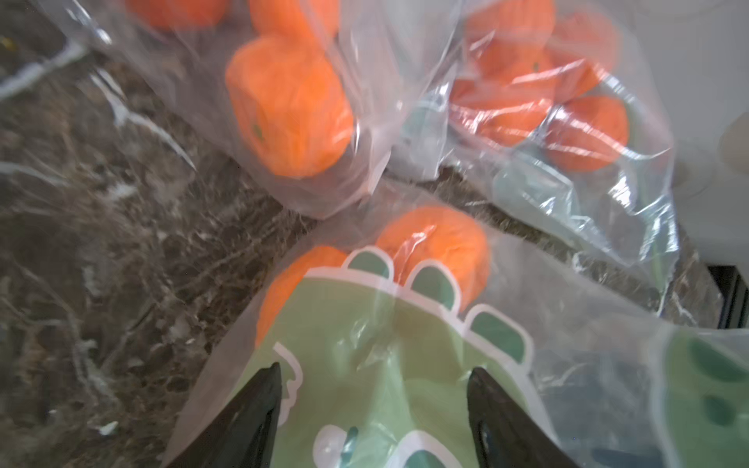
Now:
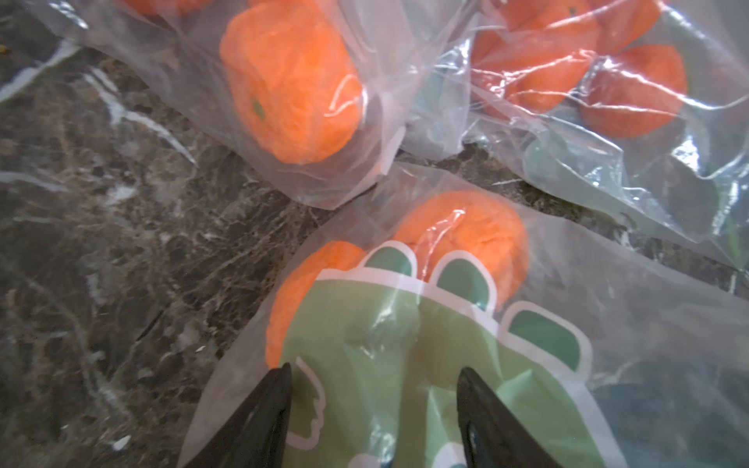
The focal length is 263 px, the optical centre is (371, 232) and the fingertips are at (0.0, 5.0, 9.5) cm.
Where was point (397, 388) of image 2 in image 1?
[371, 375]
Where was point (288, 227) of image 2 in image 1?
[279, 232]
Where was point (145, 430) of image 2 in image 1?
[132, 417]
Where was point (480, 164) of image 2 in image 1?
[455, 185]
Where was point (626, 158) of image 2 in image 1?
[576, 191]
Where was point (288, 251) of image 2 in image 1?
[277, 254]
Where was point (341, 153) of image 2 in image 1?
[333, 172]
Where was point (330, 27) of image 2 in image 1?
[329, 66]
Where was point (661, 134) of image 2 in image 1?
[603, 173]
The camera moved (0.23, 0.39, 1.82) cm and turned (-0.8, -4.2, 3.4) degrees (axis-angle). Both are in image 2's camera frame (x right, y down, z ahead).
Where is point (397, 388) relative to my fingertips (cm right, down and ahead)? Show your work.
Same point in image 1: (371, 375)
Lens distortion: small
With the camera's turn undone = (371, 375) rotated by (0.8, 4.2, -3.4) degrees = (399, 370)
Parallax in y = 370 − 388 = -18 px
Pixels from centre = 370 − 232 = 138 px
Depth = (focal length × move down − pixels from centre × move ahead) / parallax = (263 × 0.39 − 138 × 1.82) / (-18) = (102.57 − 251.16) / (-18) = -148.59 / (-18) = 8.3 cm
Right of the camera ≈ 0.8 cm
Down from the camera ≈ 4.6 cm
Offset = (right, down, depth) − fingertips = (0.8, 4.6, 8.3) − (0.0, 5.0, 9.5) = (0.8, -0.4, -1.2) cm
Would closing now pinch that exact spot? maybe
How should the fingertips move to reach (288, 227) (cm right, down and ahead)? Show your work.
Same point in image 1: (279, 232)
Lens distortion: small
With the camera's turn undone = (279, 232) rotated by (0.8, 4.2, -3.4) degrees = (300, 233)
Parallax in x = 300 − 288 = 12 px
Pixels from centre = 300 − 371 = -71 px
Depth = (focal length × move right − pixels from centre × move ahead) / parallax = (263 × 0.23 − (-71) × 1.82) / 12 = (60.49 − (-129.22)) / 12 = 189.71 / 12 = 15.8 cm
Right of the camera = (x − centre x) × depth / focal length = (288 − 371) × 15.8 / 263 = -5.0 cm
Down from the camera = (y − centre y) × depth / focal length = (227 − 232) × 15.8 / 263 = -0.3 cm
Offset = (right, down, depth) − fingertips = (-5.0, -0.3, 15.8) − (0.0, 5.0, 9.5) = (-5.0, -5.3, 6.3) cm
Would closing now pinch that exact spot? no
